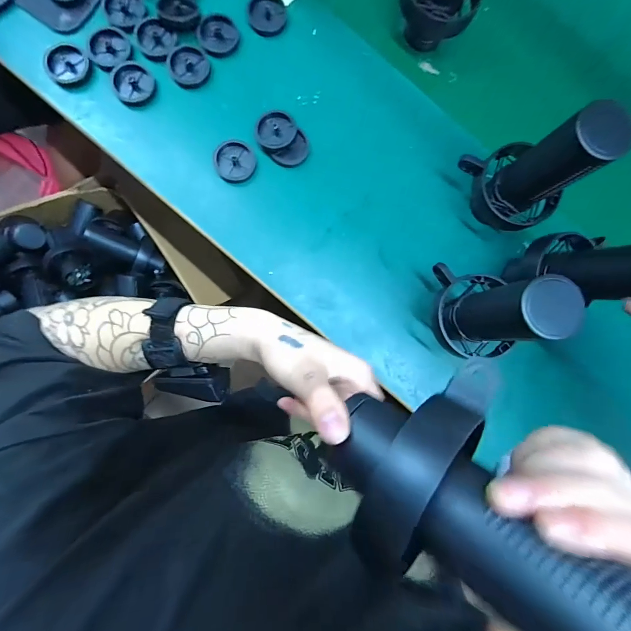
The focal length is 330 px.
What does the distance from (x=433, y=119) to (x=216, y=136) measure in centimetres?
29.1

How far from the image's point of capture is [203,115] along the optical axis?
43.0 centimetres

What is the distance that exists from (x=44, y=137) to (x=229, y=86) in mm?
705

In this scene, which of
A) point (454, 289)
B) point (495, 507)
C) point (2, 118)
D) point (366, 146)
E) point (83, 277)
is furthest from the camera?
point (2, 118)

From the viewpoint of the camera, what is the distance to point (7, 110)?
753 millimetres

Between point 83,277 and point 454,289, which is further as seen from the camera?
point 83,277

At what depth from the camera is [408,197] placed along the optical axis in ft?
1.45

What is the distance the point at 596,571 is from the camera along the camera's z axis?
0.398 ft

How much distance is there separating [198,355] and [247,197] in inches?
9.67

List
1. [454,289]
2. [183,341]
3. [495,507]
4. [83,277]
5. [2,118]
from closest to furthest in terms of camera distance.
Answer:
[495,507] < [183,341] < [454,289] < [83,277] < [2,118]

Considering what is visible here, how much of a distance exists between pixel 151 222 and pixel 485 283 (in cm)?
72.9

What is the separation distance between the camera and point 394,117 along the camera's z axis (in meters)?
0.44

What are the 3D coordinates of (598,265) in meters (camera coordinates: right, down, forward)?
(0.307, -0.054, 0.353)

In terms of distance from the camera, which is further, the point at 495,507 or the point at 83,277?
the point at 83,277

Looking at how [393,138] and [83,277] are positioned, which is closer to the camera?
[393,138]

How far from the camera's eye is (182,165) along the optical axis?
426mm

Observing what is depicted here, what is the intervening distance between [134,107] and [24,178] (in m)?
1.20

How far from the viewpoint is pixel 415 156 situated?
44.2 centimetres

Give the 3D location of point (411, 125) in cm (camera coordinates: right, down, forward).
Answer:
(13.0, -25.8, 44.3)

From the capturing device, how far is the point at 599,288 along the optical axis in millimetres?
352

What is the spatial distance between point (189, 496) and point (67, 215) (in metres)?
0.81

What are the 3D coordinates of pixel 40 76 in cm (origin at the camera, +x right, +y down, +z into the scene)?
(-34.8, -30.3, 41.3)

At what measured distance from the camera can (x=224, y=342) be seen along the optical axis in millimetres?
264
